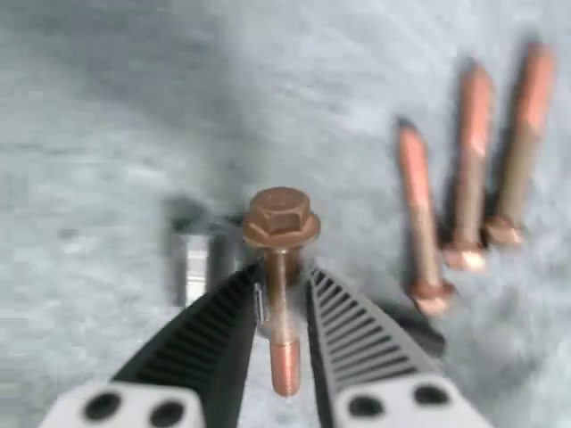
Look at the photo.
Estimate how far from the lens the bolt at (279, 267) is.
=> 11.6 cm
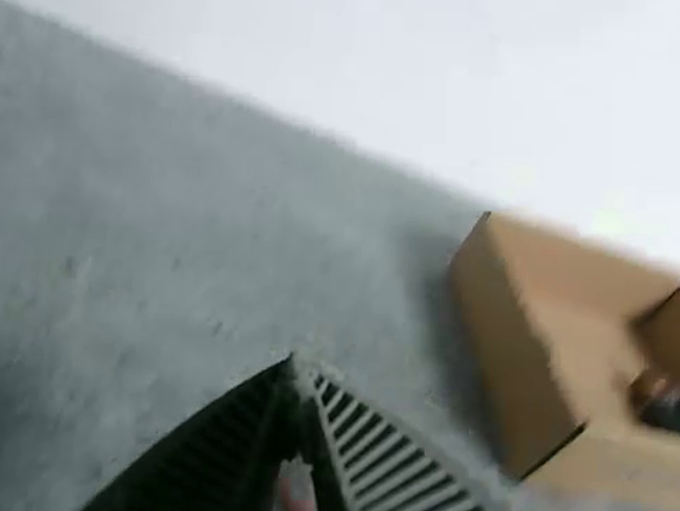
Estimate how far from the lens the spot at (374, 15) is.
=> 40.7 cm
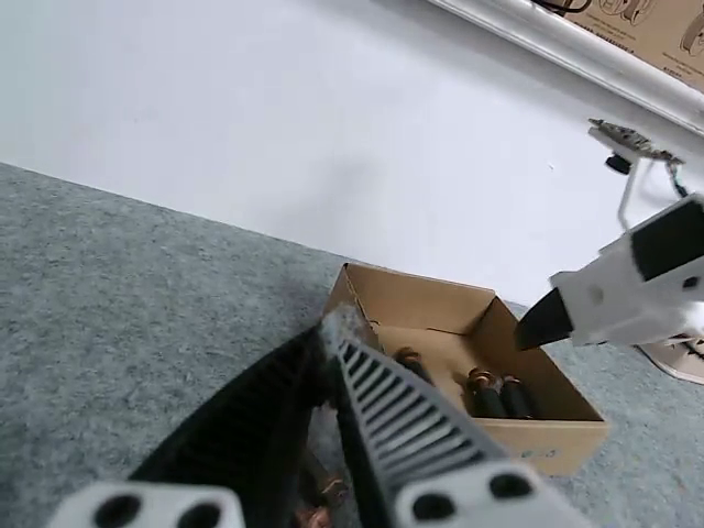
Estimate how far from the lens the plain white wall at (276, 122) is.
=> 42.1 cm
